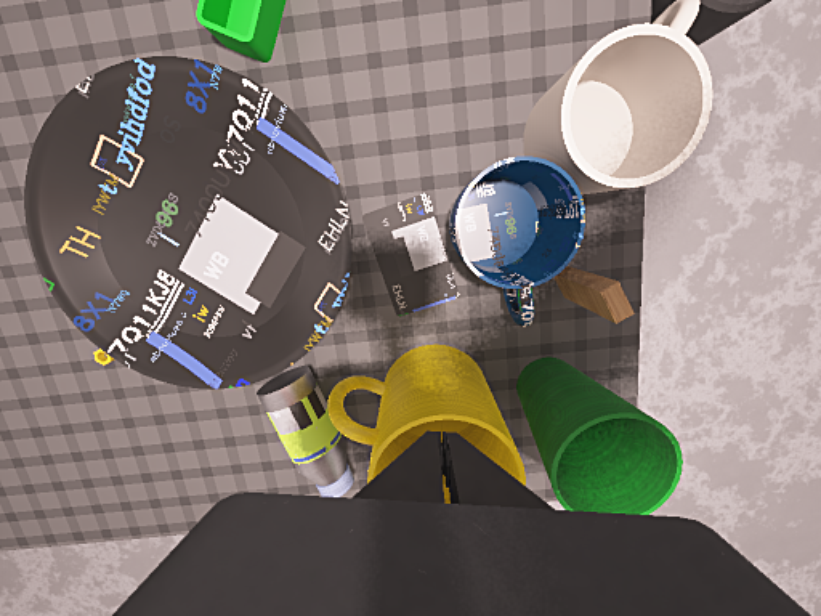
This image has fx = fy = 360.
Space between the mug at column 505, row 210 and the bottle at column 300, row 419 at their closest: 5.8 inches
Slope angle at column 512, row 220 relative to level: 0 deg
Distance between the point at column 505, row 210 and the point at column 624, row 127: 3.9 inches
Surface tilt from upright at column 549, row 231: 3 deg
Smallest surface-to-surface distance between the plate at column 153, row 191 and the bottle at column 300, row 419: 0.2 inches
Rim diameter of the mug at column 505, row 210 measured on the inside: 2.8 inches
